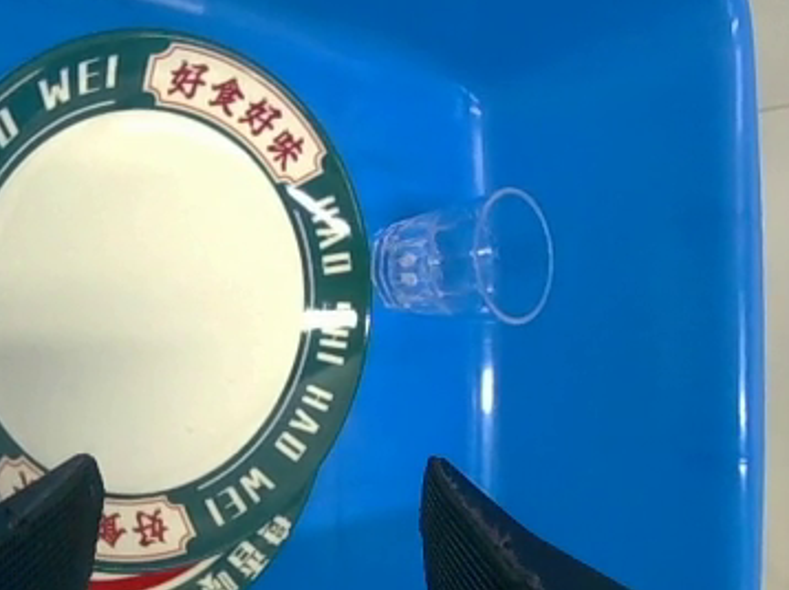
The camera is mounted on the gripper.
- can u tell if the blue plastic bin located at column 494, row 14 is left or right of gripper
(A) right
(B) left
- (A)
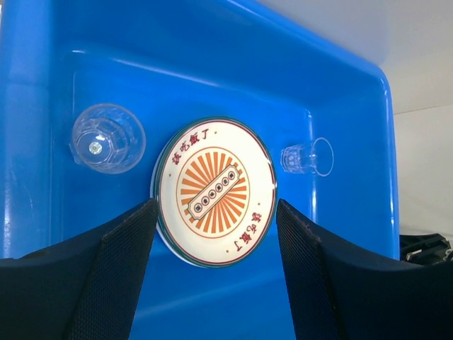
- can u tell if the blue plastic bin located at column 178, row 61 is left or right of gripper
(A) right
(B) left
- (B)
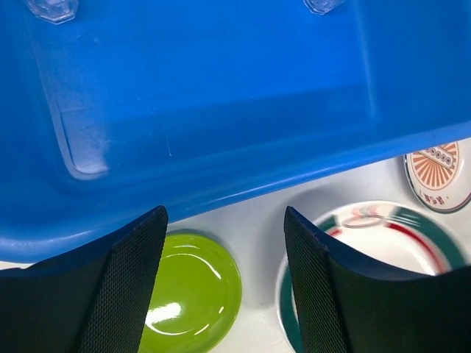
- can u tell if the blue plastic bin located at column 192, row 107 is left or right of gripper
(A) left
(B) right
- (A)
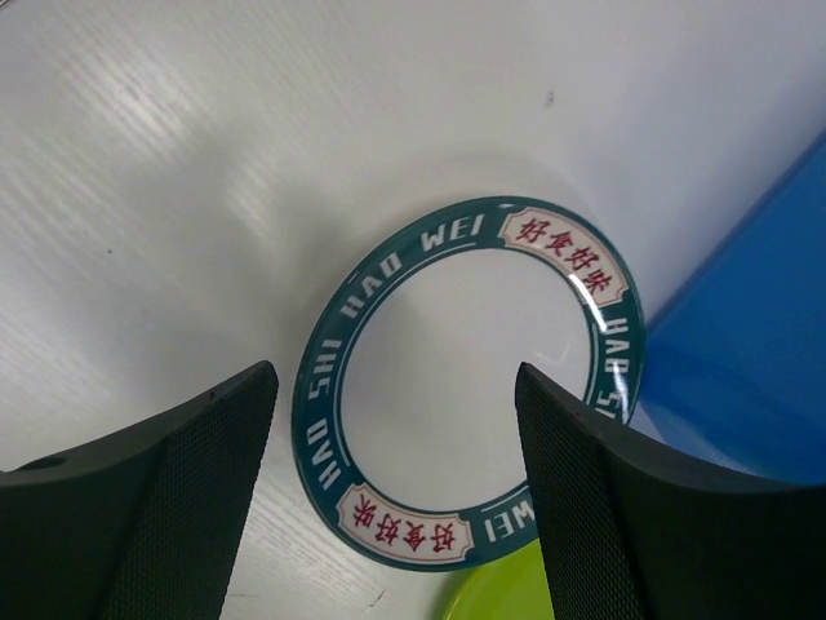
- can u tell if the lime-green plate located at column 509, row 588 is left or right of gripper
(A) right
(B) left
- (A)
